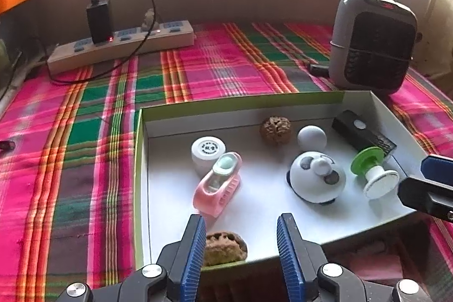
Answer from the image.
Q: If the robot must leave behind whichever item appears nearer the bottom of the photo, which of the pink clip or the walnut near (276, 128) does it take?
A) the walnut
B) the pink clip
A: A
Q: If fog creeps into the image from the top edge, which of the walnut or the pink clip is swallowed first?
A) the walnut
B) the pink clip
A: A
